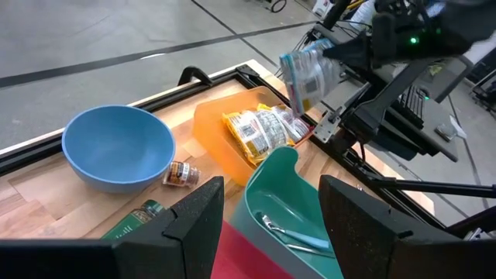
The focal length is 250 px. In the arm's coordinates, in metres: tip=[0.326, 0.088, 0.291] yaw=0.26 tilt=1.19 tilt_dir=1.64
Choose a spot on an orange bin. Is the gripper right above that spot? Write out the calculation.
Orange bin: at (212, 135)
Going straight down, the gripper lands: below the image
Gap right in the image ≈ 0.028 m
Gap up in the image ≈ 0.299 m
Image right, in the arm's axes = (cos(yaw), sin(yaw)) = (cos(0.26), sin(0.26)) = (0.966, 0.257)
Image up, in the arm's axes = (-sin(yaw), cos(yaw)) = (-0.257, 0.966)
Move = gap right × image right + gap up × image up = 0.028 × (0.966, 0.257) + 0.299 × (-0.257, 0.966) = (-0.050, 0.296) m
New position = tip + move = (0.326, 0.088) + (-0.050, 0.296) = (0.276, 0.384) m
Distance to move = √((-0.050)² + 0.296²) = 0.300 m
Lined up (within 0.02 m)? 0.300 ≥ 0.02, so no
